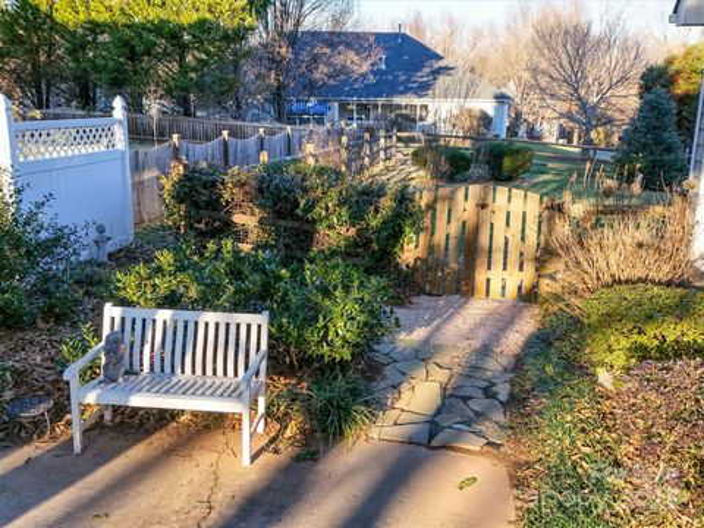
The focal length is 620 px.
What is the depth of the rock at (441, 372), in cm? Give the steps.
Opposite edges: (427, 366), (451, 376)
Actual size ≈ 21.1 cm
Apparent size = sqrt((451 - 427)^2 + (376 - 366)^2) = 26 px
Depth = focal length * actual size / apparent size = 620 * 21.1 / 26 = 503.2 cm
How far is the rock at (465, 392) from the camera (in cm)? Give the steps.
Opposite edges: (447, 392), (484, 392)
Actual size ≈ 27.7 cm
Apparent size = 484 - 447 = 37 px
Depth = focal length * actual size / apparent size = 620 * 27.7 / 37 = 464.2 cm
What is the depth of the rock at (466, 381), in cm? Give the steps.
Opposite edges: (449, 382), (489, 383)
Actual size ≈ 31.4 cm
Apparent size = sqrt((489 - 449)^2 + (383 - 382)^2) = 40 px
Depth = focal length * actual size / apparent size = 620 * 31.4 / 40 = 486.7 cm
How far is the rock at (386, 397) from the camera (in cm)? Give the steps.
Opposite edges: (372, 395), (398, 395)
Actual size ≈ 18.7 cm
Apparent size = 398 - 372 = 26 px
Depth = focal length * actual size / apparent size = 620 * 18.7 / 26 = 445.9 cm
